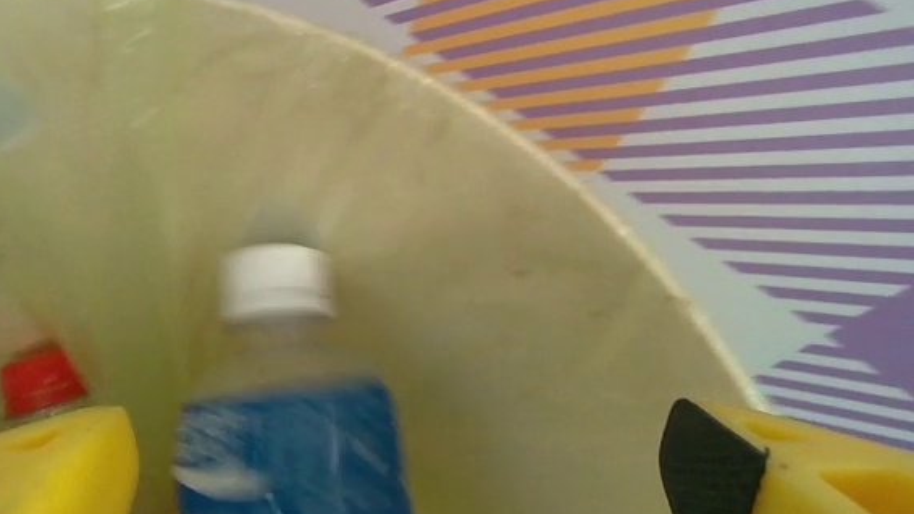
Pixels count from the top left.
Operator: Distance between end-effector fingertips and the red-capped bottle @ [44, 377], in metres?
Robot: That's about 0.186 m.
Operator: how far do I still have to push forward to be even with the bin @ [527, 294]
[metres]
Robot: Close to 0.063 m.
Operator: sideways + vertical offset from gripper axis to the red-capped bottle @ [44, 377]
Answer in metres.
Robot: Move 0.126 m left and 0.085 m down.
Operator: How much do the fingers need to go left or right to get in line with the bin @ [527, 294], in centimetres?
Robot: 3.2 cm right or so.
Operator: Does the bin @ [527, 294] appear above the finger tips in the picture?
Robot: Yes.
